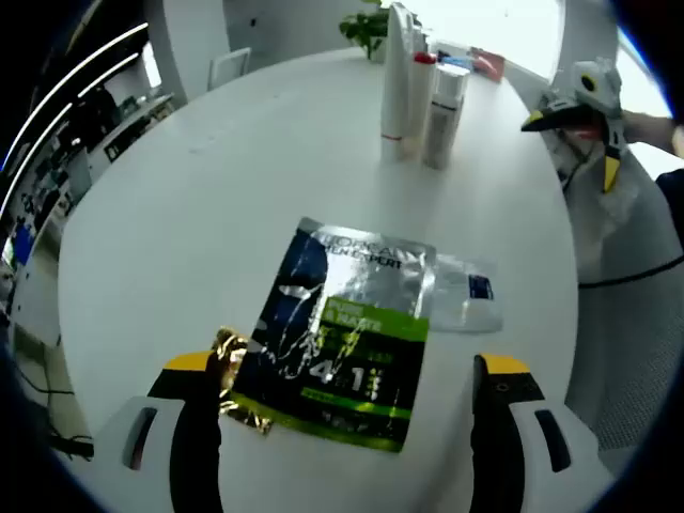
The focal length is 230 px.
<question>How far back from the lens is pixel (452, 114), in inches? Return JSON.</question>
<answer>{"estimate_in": 7.1}</answer>
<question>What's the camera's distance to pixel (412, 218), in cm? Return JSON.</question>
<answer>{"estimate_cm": 20.3}</answer>
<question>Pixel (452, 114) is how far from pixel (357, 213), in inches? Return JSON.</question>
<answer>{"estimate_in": 5.7}</answer>
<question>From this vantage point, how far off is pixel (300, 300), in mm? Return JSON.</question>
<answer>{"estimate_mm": 159}</answer>
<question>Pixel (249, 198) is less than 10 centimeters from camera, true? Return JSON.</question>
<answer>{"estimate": false}</answer>
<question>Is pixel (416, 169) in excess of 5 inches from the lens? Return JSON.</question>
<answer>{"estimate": true}</answer>
